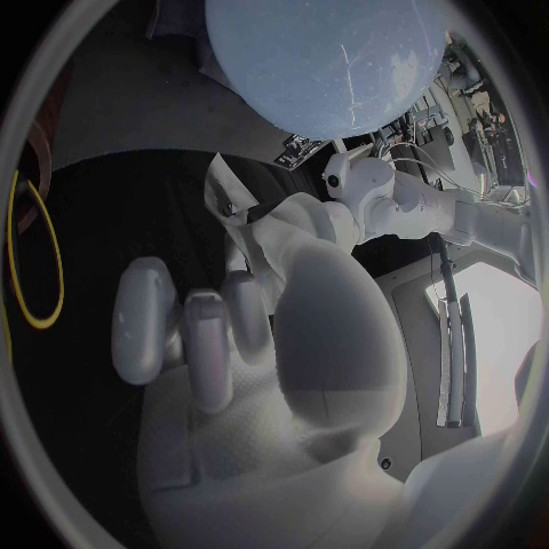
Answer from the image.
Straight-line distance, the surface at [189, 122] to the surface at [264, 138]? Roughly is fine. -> Approximately 0.21 m.
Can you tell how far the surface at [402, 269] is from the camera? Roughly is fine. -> That's 2.18 m.
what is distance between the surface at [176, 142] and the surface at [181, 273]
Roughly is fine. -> Just about 0.36 m.
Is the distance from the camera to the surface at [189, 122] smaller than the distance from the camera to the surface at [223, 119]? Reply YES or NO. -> YES.
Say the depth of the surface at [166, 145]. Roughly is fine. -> I'd say 0.19 m.
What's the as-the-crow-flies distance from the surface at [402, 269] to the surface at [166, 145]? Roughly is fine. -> roughly 3.25 m
